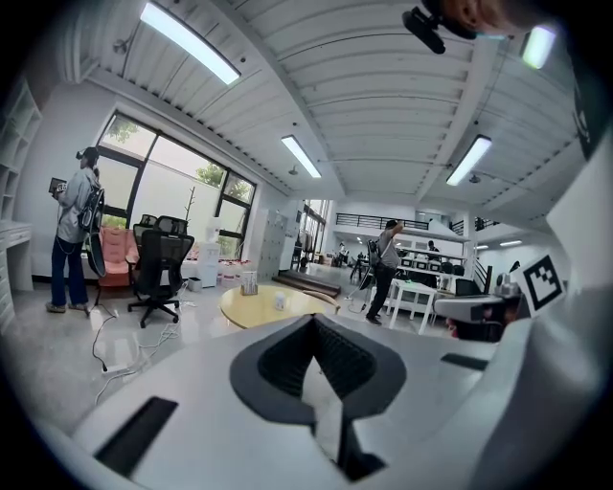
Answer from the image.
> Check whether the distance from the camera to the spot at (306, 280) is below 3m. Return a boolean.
false
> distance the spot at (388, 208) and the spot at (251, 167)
I get 4.56m.
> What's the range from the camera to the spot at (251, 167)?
I'd say 3.14m.
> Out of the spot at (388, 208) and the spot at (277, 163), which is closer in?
That would be the spot at (277, 163).
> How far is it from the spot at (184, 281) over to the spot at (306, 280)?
2.82m or so.
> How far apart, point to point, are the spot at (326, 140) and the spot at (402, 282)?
2.87m or so.
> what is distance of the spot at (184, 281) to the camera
About 2.05m from the camera.
